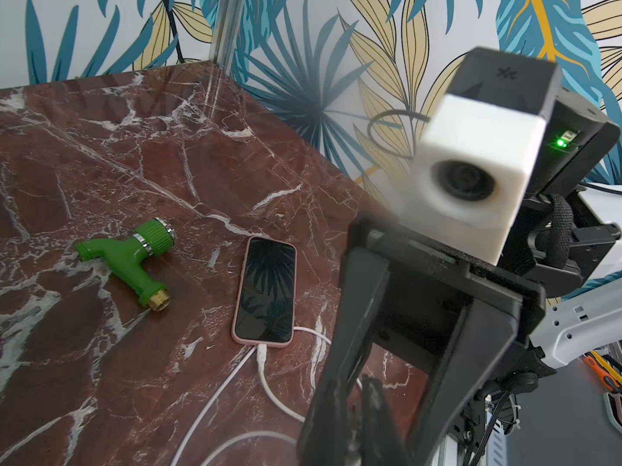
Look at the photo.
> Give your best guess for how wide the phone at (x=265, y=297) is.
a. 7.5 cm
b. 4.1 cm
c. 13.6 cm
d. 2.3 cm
a
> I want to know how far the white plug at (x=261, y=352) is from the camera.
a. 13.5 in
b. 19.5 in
a
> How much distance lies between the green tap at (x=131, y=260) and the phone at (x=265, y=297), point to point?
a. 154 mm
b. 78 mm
a
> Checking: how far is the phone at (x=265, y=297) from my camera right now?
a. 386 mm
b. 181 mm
a
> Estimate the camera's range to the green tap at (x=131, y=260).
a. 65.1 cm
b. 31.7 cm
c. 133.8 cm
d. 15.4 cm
b
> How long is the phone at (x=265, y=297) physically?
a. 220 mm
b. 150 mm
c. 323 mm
b
